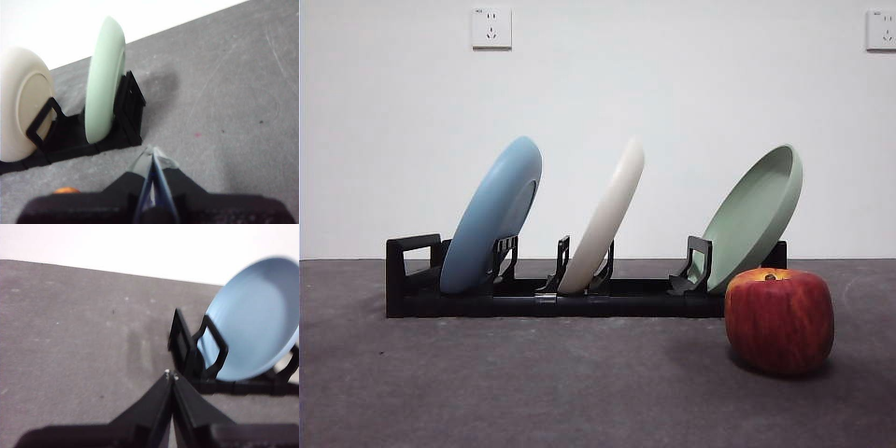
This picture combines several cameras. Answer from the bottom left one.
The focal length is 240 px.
<question>After going 30 cm forward, am I still short of the blue plate at pixel x=260, y=319? Return a boolean.</question>
<answer>false</answer>
<question>quick check: the blue plate at pixel x=260, y=319 left or right of the tool tip</question>
<answer>right</answer>
